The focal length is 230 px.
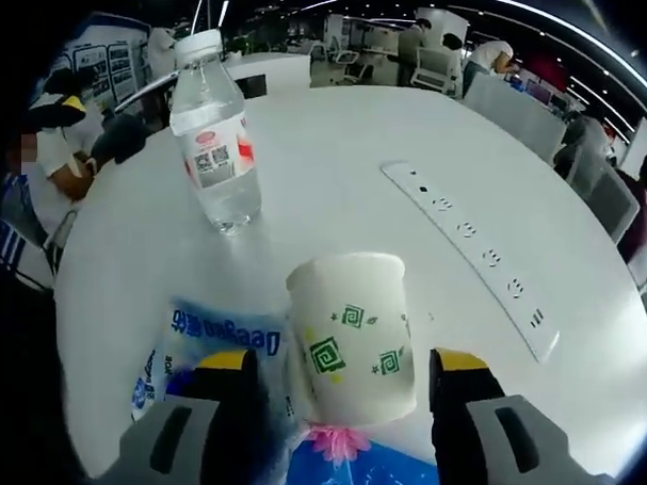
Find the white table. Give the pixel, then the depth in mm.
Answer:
(329,151), 337 mm

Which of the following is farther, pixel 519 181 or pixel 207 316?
pixel 519 181

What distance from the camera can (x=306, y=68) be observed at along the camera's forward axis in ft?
4.998

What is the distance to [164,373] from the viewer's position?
0.123 m

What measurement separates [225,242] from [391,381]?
0.672 feet

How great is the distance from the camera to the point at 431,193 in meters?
0.281

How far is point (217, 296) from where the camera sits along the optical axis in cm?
18.7

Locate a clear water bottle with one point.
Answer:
(216,135)

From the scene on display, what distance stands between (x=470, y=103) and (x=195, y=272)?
1.147 metres

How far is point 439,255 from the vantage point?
0.715 feet

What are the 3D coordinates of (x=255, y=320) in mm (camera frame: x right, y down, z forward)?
(-52, 58, 158)

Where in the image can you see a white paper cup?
(351, 338)

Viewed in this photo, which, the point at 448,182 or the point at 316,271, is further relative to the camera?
the point at 448,182

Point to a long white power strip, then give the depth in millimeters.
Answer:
(473, 253), 221 millimeters

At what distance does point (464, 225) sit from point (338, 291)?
0.222 metres

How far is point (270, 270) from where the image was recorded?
0.679ft

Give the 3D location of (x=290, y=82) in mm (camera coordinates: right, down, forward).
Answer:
(-303, -1386, 1579)

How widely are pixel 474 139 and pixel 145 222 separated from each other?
2.358ft

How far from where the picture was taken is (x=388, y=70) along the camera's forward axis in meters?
3.231

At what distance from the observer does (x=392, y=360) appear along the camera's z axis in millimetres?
97

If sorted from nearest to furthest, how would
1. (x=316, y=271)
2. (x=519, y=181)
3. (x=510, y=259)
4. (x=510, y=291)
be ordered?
(x=316, y=271), (x=510, y=291), (x=510, y=259), (x=519, y=181)
